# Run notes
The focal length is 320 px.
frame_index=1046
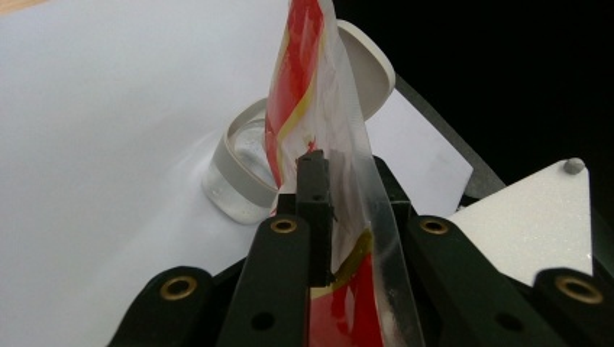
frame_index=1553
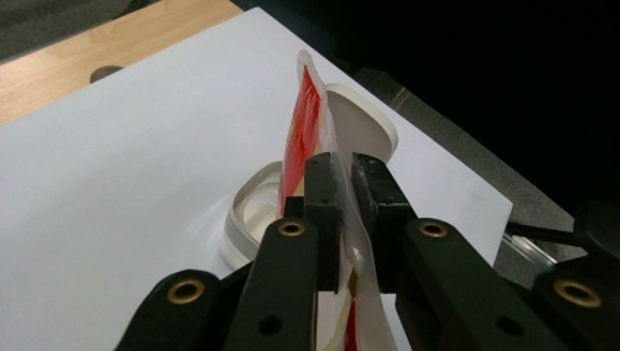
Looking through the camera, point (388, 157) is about 22 centimeters away.
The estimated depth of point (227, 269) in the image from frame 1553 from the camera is 30 centimeters.
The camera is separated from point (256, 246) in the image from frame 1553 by 22 centimeters.
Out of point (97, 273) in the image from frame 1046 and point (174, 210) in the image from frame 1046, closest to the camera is point (97, 273) in the image from frame 1046.
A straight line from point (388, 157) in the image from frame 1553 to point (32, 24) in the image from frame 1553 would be 154 centimeters long.
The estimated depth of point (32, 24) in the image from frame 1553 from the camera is 117 centimeters.
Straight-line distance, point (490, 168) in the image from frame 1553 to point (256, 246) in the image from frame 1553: 154 centimeters.
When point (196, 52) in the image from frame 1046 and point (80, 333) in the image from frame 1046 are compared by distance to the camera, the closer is point (80, 333) in the image from frame 1046.
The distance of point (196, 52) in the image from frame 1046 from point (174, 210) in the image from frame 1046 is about 19 centimeters.
